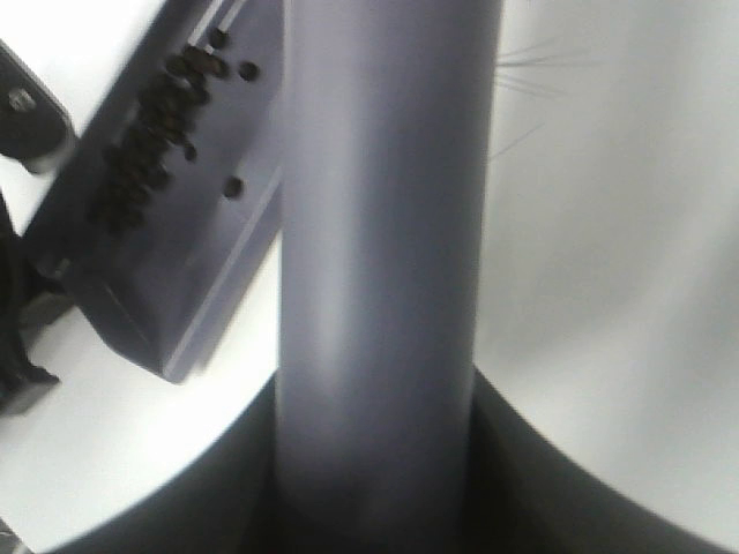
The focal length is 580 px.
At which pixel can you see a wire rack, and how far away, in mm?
no wire rack in view
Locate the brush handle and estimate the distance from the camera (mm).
(x=381, y=231), 80 millimeters
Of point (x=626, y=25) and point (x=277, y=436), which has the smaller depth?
point (x=277, y=436)
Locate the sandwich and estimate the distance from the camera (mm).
not in this picture
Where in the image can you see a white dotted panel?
not in view
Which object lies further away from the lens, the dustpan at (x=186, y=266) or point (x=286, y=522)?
the dustpan at (x=186, y=266)
